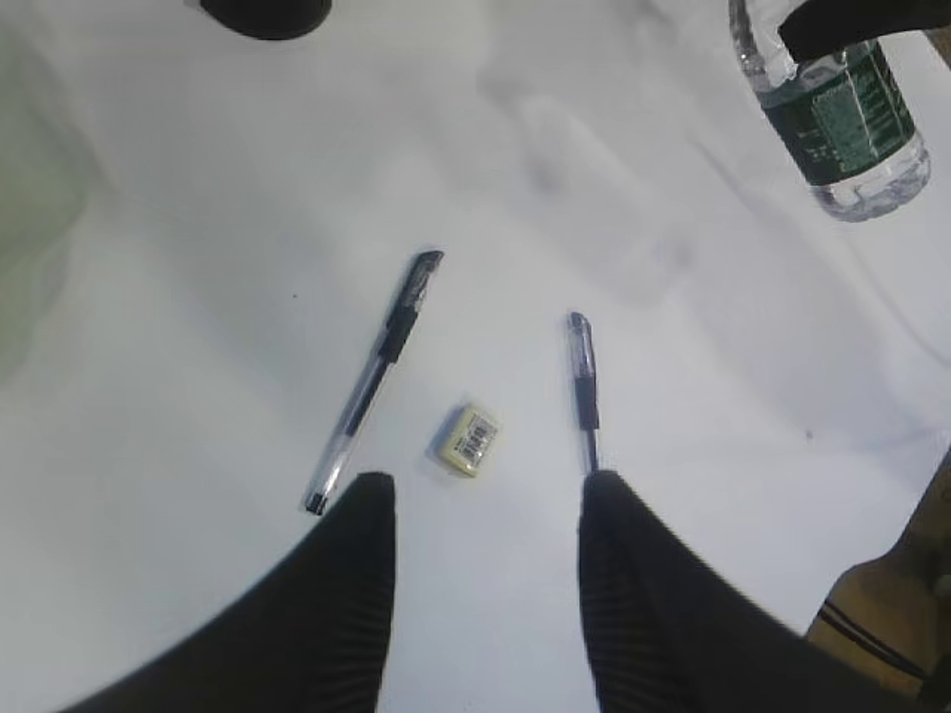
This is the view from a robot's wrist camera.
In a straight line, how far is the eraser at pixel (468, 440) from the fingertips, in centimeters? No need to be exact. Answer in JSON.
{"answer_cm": 25}

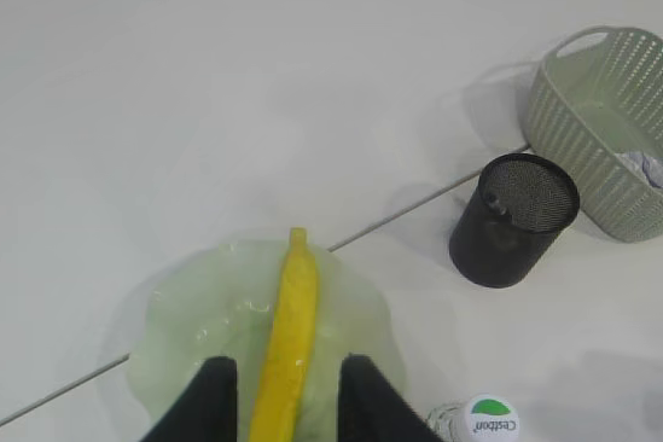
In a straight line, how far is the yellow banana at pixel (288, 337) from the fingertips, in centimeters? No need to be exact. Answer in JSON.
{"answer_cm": 38}

